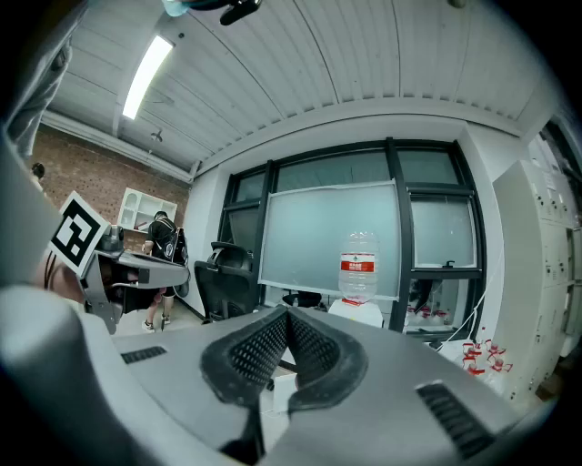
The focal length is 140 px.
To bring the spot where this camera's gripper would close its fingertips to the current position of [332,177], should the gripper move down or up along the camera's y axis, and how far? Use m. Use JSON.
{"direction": "up", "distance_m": 0.780}

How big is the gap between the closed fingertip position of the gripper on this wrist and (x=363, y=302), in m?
0.784

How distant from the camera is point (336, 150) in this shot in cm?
150.9

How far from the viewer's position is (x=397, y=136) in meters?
1.131

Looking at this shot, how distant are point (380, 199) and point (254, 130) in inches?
72.37

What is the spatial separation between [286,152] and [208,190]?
1413 mm

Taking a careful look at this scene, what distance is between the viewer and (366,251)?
68.5 centimetres

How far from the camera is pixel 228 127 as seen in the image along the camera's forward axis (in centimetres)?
150.7

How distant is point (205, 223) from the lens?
6.163 ft

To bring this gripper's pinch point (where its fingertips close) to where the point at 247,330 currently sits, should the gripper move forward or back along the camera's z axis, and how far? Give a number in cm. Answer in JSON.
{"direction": "back", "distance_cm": 3.5}

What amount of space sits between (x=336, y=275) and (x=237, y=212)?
1.668 m

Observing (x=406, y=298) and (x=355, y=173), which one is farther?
(x=355, y=173)

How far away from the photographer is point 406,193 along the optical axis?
1.064 meters

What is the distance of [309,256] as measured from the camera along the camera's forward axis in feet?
4.795

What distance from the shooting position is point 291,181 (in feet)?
5.902

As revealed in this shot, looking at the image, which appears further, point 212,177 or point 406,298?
point 212,177

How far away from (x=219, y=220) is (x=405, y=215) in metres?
2.430

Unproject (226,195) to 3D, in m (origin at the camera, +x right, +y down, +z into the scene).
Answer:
(-1.097, -0.703, 2.138)

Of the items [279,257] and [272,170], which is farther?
[272,170]

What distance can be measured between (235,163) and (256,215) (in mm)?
955

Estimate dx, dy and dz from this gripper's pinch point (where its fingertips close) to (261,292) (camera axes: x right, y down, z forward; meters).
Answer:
(-0.396, 0.684, 1.613)

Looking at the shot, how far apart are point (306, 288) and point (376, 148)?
6.029 feet

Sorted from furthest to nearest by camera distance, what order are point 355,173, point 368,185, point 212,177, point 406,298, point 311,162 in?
point 212,177, point 311,162, point 355,173, point 368,185, point 406,298

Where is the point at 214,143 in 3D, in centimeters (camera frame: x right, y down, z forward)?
(-123.4, -148.6, 176.2)

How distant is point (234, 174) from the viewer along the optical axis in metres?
2.217

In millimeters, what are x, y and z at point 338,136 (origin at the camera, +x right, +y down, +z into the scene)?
(547, -1168, 1353)

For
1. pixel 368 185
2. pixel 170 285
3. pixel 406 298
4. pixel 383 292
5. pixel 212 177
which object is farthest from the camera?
pixel 212 177
